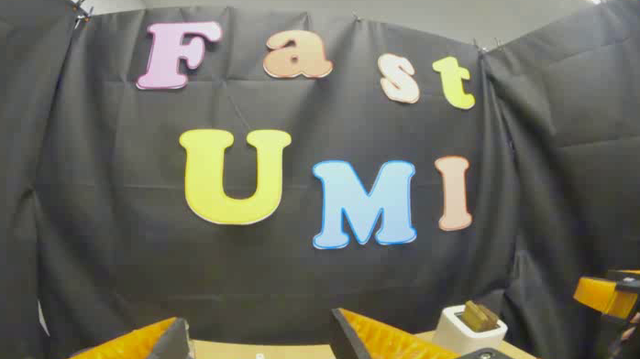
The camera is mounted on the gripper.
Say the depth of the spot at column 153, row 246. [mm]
801 millimeters.
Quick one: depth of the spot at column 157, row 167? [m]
0.84 meters.
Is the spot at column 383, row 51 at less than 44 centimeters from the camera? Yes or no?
No.
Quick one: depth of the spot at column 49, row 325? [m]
0.59 meters.
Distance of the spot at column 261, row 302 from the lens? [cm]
88 centimeters.
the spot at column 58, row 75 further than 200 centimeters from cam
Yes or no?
No.
